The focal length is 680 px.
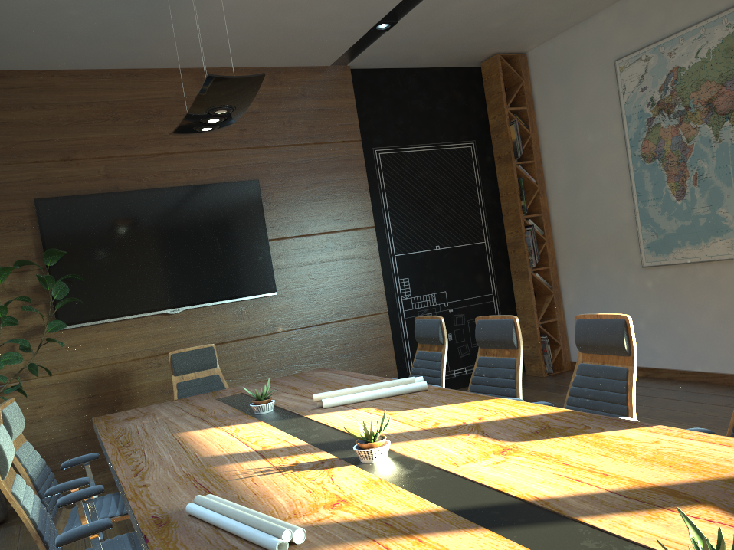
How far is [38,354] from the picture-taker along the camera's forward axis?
5910 millimetres

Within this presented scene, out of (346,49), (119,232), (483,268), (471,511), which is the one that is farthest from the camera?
(483,268)

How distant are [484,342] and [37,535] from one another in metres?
2.68

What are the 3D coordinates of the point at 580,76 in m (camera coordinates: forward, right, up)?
(7.23, 2.25, 2.08)

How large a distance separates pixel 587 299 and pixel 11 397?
5.85m

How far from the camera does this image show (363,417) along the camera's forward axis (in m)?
3.40

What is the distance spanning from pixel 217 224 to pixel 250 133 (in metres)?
1.00

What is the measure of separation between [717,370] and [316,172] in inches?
170

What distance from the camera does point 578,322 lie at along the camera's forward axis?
141 inches

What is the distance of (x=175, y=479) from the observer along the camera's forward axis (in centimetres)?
276

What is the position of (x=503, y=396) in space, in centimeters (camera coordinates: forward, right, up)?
(407, 83, -73)

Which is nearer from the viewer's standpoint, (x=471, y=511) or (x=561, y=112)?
(x=471, y=511)

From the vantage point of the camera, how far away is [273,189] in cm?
691

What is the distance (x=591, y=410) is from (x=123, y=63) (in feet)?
16.7

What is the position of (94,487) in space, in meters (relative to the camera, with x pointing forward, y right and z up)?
(3.28, -1.33, -1.04)

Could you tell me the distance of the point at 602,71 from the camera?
274 inches

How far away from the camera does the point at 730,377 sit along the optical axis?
19.8ft

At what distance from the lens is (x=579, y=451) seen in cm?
231

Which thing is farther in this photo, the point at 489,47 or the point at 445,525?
the point at 489,47

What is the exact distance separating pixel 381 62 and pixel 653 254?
3467 millimetres

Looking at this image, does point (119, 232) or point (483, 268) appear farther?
point (483, 268)

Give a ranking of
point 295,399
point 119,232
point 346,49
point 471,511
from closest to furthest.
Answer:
point 471,511 < point 295,399 < point 119,232 < point 346,49

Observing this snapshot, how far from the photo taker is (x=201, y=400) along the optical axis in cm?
478
